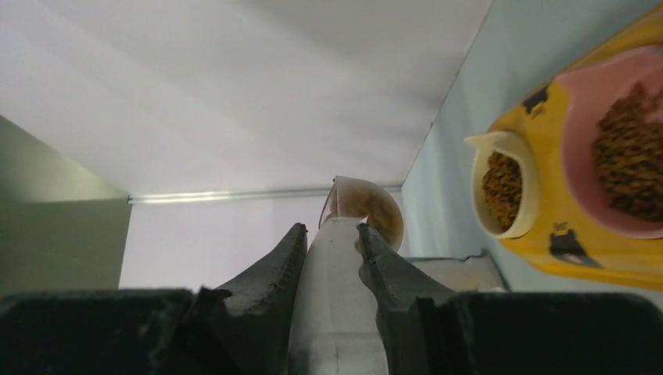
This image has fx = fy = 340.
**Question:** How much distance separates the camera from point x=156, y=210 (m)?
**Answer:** Depth: 1.159 meters.

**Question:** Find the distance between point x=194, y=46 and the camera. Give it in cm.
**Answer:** About 57.8 centimeters.

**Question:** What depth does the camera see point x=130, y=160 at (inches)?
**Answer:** It's roughly 37.2 inches from the lens.

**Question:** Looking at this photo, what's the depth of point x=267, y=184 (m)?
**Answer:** Approximately 1.141 meters.

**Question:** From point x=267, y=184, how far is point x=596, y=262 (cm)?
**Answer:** Around 97.5 centimeters.

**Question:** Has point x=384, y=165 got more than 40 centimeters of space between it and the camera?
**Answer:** Yep.

